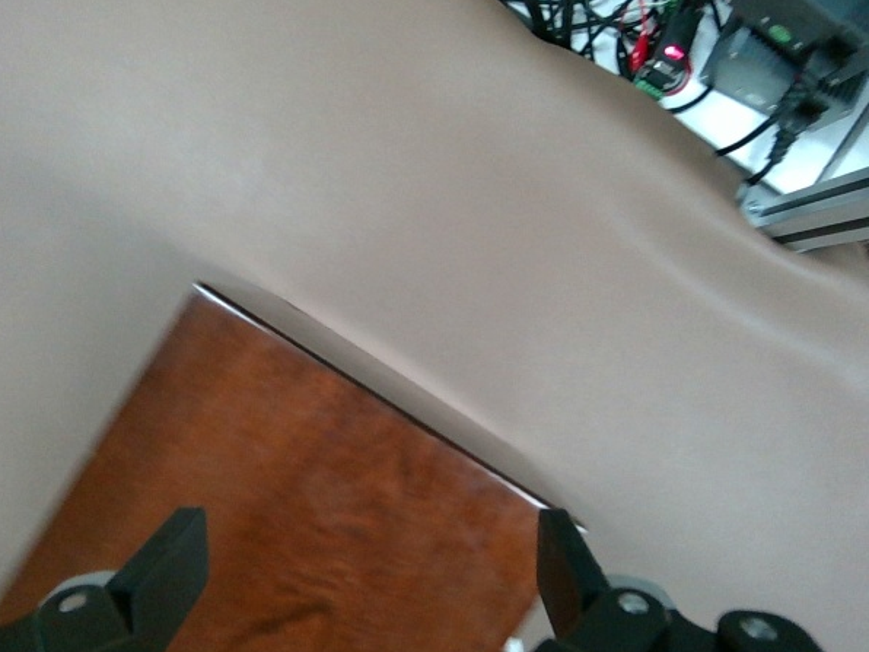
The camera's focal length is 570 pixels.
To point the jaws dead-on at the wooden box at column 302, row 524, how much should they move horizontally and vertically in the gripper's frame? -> left 0.048 metres, down 0.063 metres
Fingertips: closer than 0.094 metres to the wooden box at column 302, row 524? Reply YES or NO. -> NO
